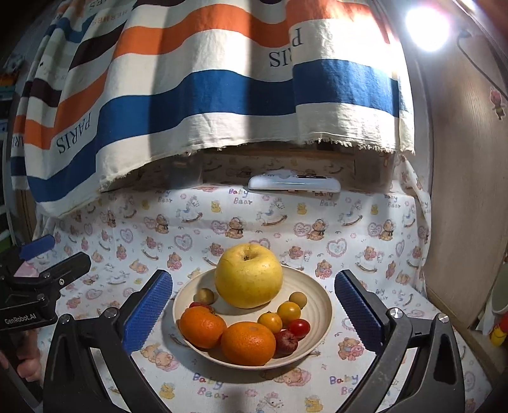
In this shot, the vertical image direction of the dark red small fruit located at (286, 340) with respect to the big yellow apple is down.
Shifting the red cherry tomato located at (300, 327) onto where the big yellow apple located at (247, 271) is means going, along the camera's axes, 0.057 metres to the left, 0.056 metres up and 0.033 metres forward.
